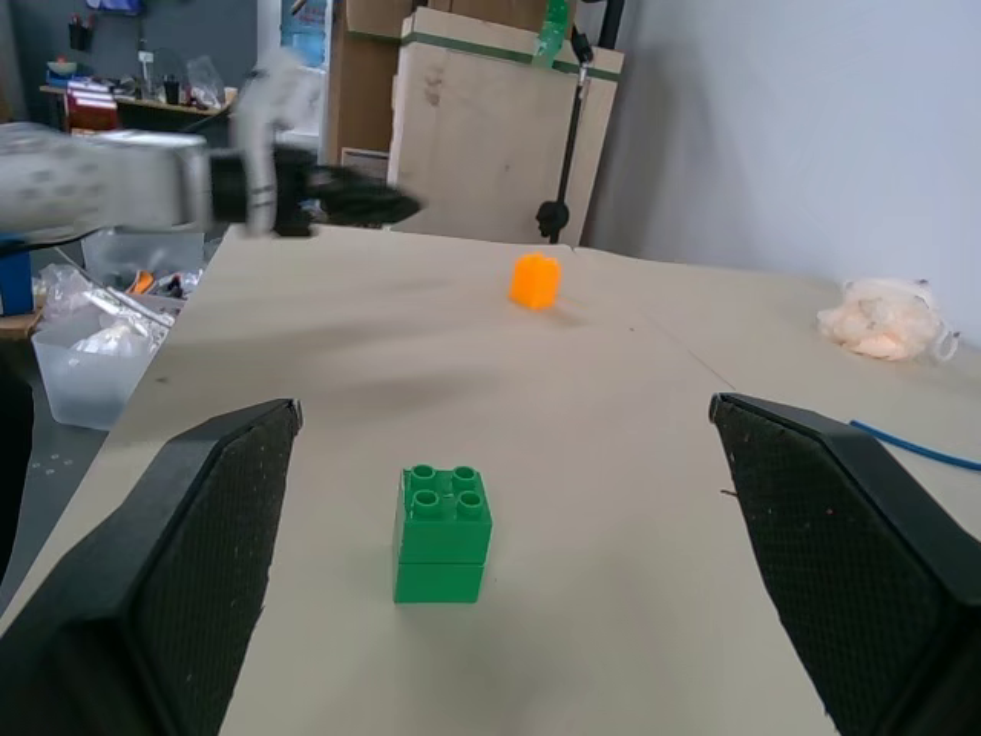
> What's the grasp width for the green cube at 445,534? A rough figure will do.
3 centimeters
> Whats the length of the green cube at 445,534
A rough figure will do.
5 centimeters
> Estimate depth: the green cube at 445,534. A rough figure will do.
21 centimeters
